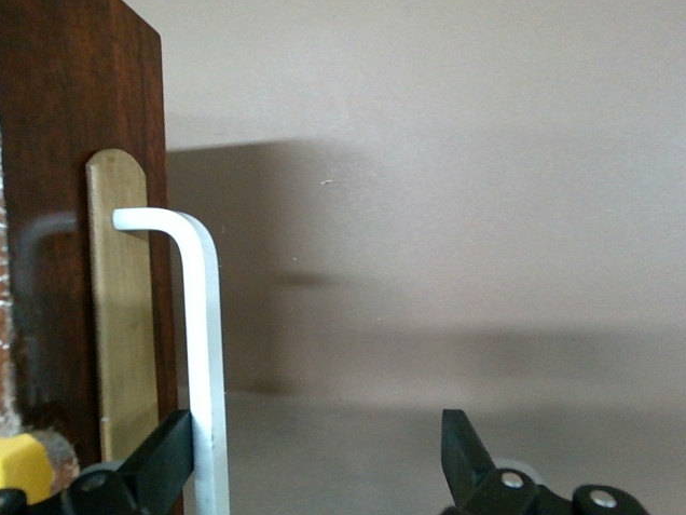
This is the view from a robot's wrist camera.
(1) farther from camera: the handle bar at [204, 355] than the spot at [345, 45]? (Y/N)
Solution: N
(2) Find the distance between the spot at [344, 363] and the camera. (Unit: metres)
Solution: It's roughly 0.282 metres from the lens.
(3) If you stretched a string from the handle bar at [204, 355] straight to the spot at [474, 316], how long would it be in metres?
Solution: Roughly 0.179 metres.
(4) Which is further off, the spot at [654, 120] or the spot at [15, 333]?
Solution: The spot at [654, 120] is deeper.
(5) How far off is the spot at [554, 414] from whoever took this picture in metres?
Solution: 0.257 metres from the camera.
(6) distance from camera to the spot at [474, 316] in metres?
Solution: Approximately 0.264 metres.
